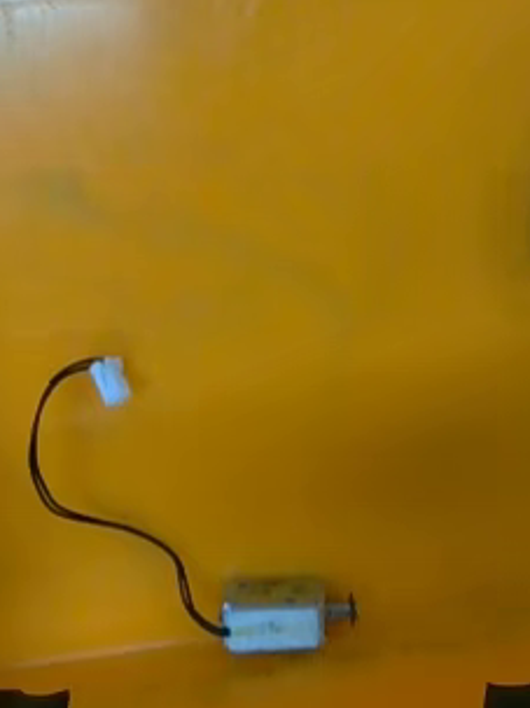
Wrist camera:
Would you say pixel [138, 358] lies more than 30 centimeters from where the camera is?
No

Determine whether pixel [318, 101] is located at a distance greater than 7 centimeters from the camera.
Yes

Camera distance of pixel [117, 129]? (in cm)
16.8

